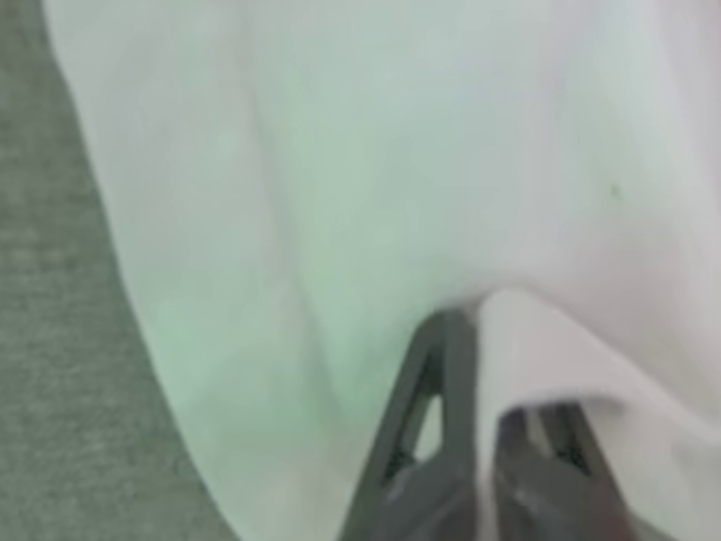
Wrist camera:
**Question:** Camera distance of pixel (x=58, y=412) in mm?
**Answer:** Approx. 106 mm.

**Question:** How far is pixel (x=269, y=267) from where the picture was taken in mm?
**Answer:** Approx. 98 mm.

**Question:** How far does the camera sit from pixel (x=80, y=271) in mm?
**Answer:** Approx. 100 mm.

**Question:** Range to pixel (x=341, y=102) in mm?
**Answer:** Approx. 96 mm.

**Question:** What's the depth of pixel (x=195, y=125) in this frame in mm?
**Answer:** Approx. 96 mm.

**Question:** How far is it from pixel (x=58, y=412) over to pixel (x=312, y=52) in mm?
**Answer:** Approx. 48 mm.

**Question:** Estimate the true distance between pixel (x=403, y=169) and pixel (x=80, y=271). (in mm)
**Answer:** Approx. 35 mm.

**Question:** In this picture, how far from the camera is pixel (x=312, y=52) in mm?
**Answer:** Approx. 95 mm.

